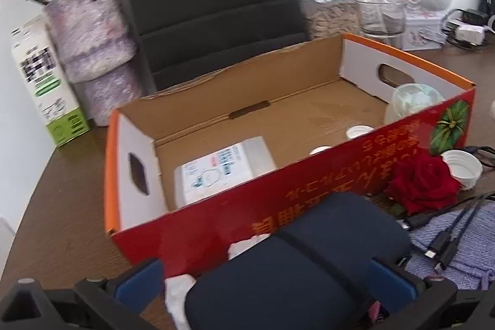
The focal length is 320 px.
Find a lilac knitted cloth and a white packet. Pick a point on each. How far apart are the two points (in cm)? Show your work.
Lilac knitted cloth: at (487, 241), depth ≈ 18.4 cm
White packet: at (222, 168), depth ≈ 25.7 cm
Difference across the image ≈ 20.0 cm
Depth difference = 25.7 - 18.4 = 7.3 cm
Total distance = √(difference across the image² + depth difference²) = √(20.0² + 7.3²) = 21.3 cm
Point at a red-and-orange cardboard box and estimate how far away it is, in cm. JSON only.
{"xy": [311, 173], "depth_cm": 21.3}
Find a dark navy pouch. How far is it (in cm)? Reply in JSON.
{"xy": [294, 271], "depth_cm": 15.9}
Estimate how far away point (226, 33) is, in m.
0.457
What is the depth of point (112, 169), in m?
0.241
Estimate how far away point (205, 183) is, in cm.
24.8
